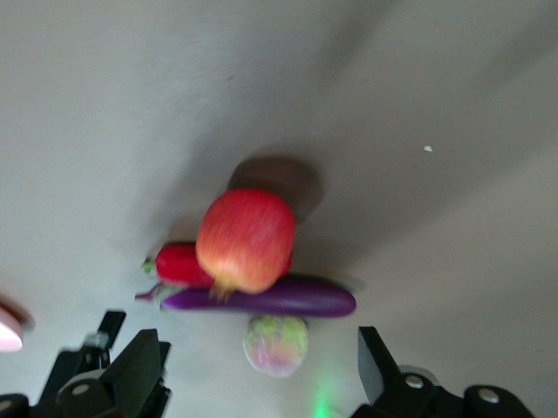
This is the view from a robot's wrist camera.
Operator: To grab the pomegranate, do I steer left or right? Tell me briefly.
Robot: Left, judging by the image.
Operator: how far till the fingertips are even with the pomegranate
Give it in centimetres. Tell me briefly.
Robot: About 7.3 cm.
